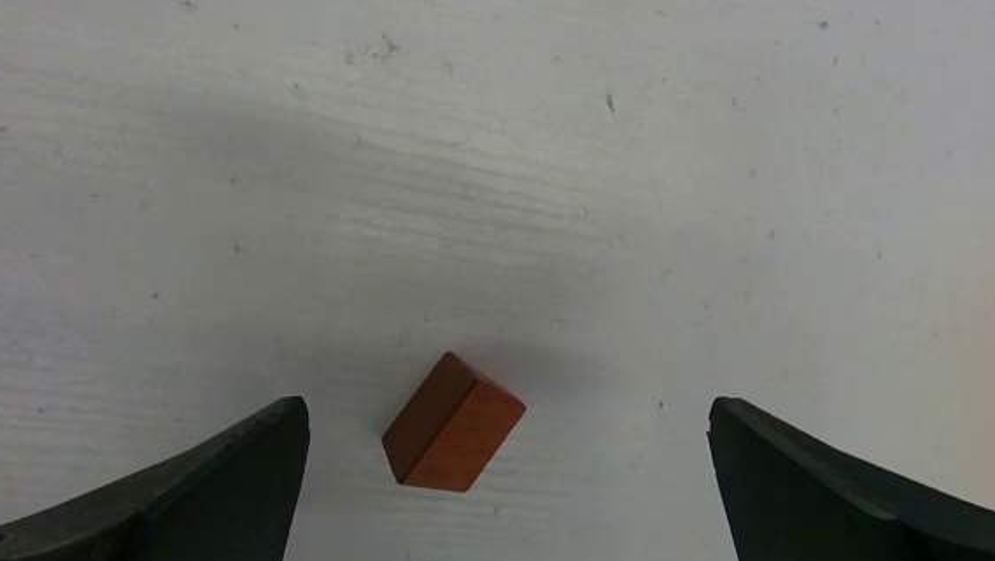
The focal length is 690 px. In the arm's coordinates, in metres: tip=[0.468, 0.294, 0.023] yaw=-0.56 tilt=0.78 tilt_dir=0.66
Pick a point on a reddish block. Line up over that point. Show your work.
Reddish block: at (452, 446)
Where the gripper would land: (490, 377)
Offset right in the image: about -0.009 m
Offset up in the image: about -0.016 m
Image right, in the arm's axes = (cos(yaw), sin(yaw)) = (cos(-0.56), sin(-0.56)) = (0.847, -0.531)
Image up, in the arm's axes = (-sin(yaw), cos(yaw)) = (0.531, 0.847)
Move = offset right * image right + offset up * image up = -0.009 * (0.847, -0.531) + (-0.016) * (0.531, 0.847) = (-0.016, -0.009) m
New position = tip + move = (0.468, 0.294) + (-0.016, -0.009) = (0.452, 0.285) m
Distance to move = sqrt((-0.016)^2 + (-0.009)^2) = 0.018 m
Lined up to begin with (within 0.02 m)? 0.018 < 0.02, so yes
